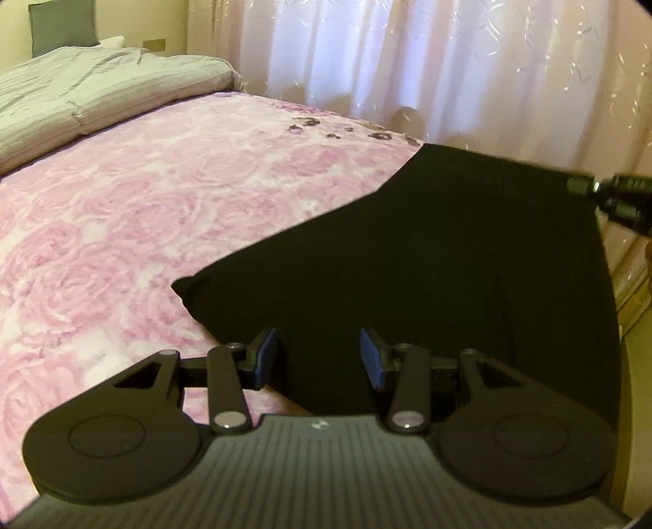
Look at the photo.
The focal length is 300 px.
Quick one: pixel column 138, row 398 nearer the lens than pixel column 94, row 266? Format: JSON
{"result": true}
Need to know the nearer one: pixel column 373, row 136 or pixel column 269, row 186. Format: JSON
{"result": "pixel column 269, row 186"}
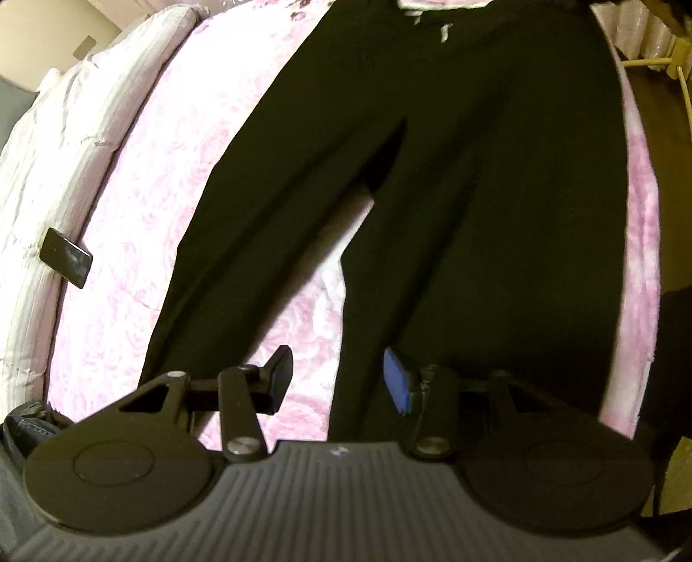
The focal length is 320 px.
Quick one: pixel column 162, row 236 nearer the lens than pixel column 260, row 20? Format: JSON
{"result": true}
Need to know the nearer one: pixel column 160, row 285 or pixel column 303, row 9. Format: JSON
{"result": "pixel column 160, row 285"}
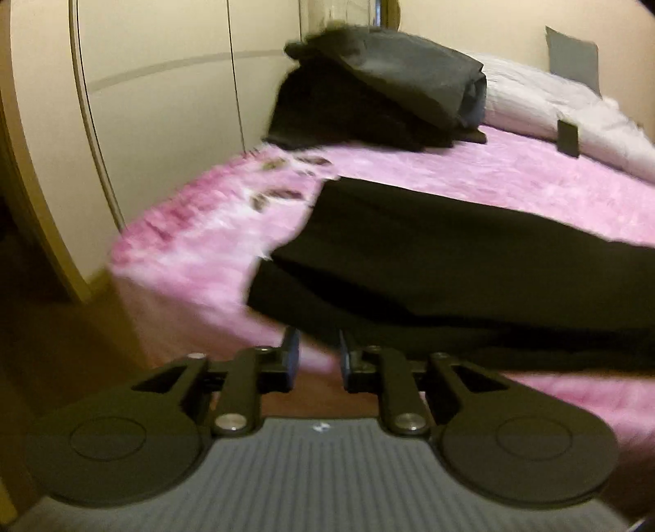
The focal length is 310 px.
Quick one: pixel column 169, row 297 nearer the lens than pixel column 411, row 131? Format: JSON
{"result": true}
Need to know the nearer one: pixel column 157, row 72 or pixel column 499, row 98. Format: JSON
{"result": "pixel column 499, row 98"}
